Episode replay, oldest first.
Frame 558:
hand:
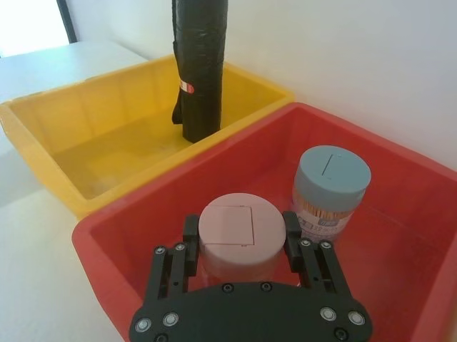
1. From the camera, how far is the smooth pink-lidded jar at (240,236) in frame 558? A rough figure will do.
The depth is 156 millimetres.
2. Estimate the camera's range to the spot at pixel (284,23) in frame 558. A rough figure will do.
Depth: 309 millimetres.
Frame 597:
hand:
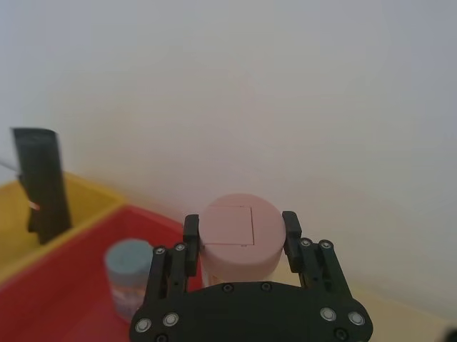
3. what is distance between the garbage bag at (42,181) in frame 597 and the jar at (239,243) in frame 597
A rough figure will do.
Best guess: 309 millimetres.
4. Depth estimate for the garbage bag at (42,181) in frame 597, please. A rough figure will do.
I'd estimate 348 millimetres.
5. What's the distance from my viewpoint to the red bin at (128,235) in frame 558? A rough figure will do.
That's 192 millimetres.
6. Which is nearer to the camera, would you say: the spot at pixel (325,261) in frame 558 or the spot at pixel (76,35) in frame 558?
The spot at pixel (325,261) in frame 558 is nearer the lens.
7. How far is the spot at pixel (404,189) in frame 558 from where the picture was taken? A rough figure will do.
It's 241 millimetres away.
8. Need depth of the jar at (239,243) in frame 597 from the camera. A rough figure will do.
The depth is 153 millimetres.
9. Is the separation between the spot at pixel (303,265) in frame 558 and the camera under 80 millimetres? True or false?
false
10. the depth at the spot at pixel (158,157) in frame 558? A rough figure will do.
It's about 319 millimetres away.
